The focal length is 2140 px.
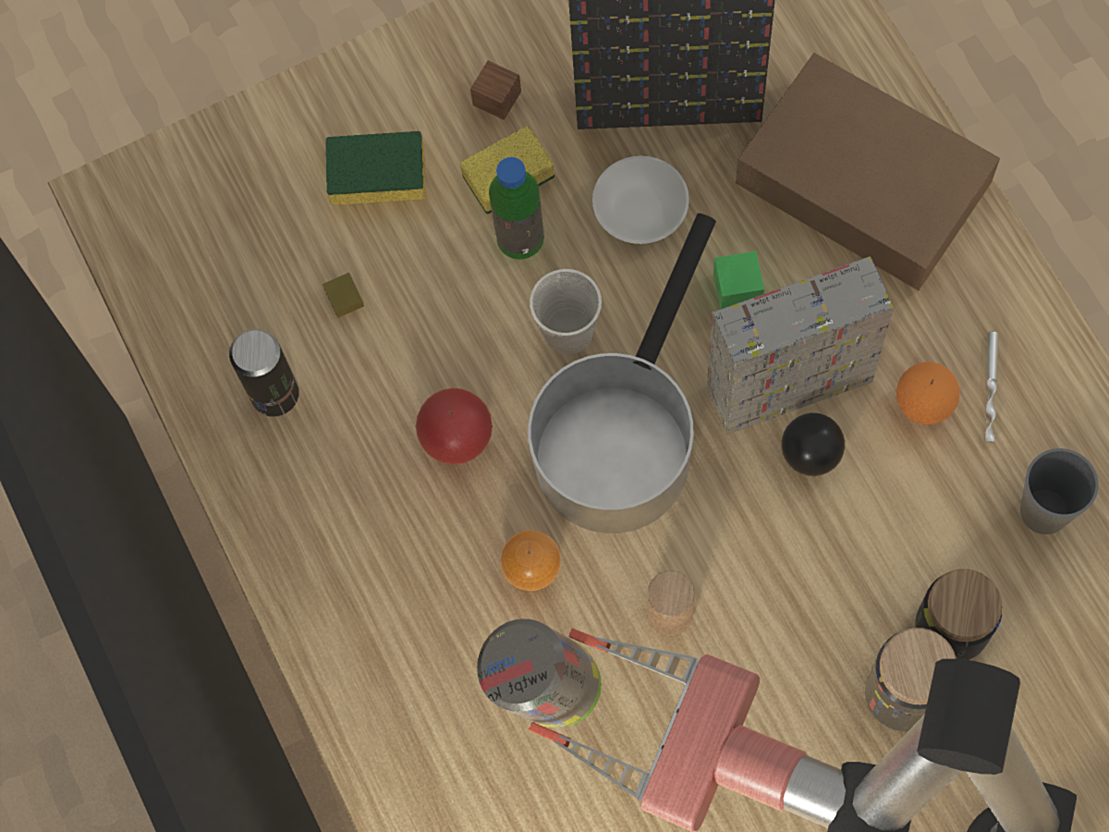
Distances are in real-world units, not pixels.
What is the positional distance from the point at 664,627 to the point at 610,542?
12.1cm

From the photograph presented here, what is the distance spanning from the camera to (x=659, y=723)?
2186mm

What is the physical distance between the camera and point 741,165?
233.2 cm

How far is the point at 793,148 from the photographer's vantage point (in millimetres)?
2324

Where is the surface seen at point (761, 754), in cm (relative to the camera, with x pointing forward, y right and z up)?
(182.0, 17.6, -28.8)

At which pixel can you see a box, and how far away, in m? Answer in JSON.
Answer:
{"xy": [798, 344], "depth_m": 2.096}

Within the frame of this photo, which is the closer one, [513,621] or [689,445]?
[513,621]

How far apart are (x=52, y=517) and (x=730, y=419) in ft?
2.606

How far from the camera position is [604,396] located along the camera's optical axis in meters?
2.301

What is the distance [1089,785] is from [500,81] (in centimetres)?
98.5

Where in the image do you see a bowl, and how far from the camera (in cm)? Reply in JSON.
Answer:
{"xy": [640, 200], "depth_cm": 237.5}

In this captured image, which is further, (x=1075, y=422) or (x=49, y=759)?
(x=49, y=759)

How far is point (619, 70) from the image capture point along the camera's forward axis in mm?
2283

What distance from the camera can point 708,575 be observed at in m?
2.235

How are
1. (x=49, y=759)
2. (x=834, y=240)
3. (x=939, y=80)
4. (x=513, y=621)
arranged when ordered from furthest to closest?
(x=939, y=80), (x=49, y=759), (x=834, y=240), (x=513, y=621)

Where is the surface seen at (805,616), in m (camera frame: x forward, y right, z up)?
(2.217, 0.260, -0.207)

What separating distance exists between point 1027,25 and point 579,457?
1344 mm

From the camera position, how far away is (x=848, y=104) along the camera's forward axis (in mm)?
2339

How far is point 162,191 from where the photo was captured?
2408mm
